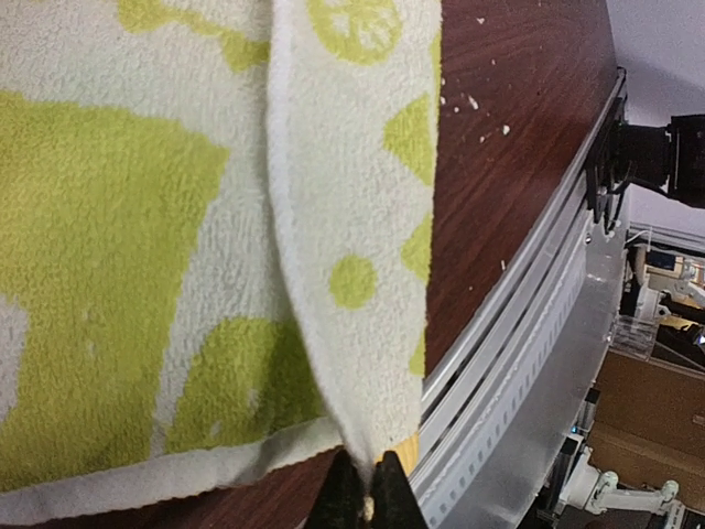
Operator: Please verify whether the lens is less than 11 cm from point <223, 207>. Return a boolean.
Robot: true
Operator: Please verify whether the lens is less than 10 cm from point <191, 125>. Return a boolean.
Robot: true
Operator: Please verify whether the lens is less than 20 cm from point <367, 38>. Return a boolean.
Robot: true
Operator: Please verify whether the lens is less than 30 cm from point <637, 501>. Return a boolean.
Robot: false
